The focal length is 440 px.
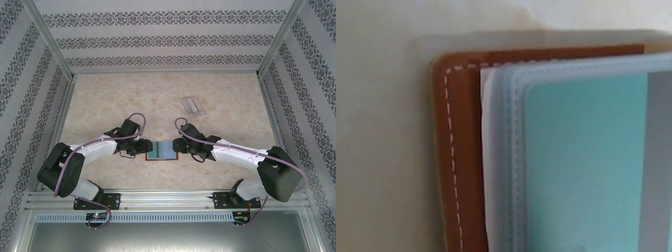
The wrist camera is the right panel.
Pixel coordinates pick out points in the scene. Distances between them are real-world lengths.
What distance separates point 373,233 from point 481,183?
0.03m

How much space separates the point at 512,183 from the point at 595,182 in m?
0.02

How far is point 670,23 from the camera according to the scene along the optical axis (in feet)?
0.41

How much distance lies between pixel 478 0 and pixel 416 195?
0.144 feet

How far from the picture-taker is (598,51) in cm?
11.2

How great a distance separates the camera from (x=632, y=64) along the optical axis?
0.345 ft

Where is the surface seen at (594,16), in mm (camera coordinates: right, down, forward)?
(22, -27, 111)

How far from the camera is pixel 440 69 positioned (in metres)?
0.09

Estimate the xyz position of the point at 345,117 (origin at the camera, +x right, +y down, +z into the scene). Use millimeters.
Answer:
(-31, -2, 87)

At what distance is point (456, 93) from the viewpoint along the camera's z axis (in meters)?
0.09

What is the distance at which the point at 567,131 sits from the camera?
0.323ft

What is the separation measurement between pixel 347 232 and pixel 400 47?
3.9cm

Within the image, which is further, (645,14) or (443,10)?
(645,14)

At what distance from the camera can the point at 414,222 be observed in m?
0.10

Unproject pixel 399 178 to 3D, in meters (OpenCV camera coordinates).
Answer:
(-0.022, 0.011, 0.094)

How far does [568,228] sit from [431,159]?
37 mm

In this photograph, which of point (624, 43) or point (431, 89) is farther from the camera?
point (624, 43)

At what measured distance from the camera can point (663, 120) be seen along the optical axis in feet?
0.37

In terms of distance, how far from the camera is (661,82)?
110 millimetres

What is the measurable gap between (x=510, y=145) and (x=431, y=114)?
0.02 metres
